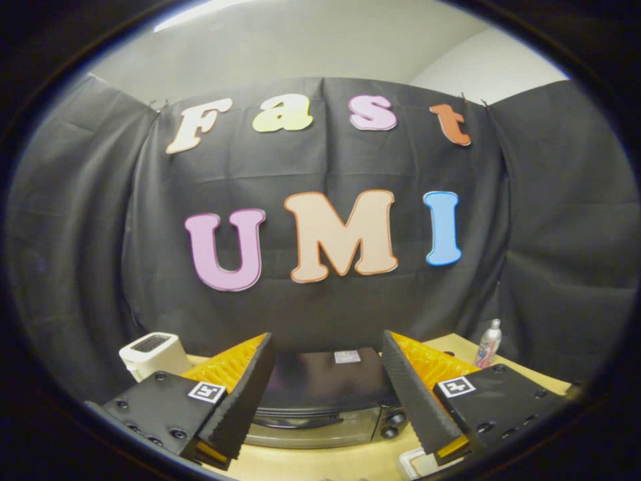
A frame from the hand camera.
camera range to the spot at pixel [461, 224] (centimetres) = 72.4
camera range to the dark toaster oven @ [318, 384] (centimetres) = 29.7
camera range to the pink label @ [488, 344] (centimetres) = 41.4
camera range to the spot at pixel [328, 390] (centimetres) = 27.7
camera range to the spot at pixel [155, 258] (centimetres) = 65.5
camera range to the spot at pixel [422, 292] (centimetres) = 70.9
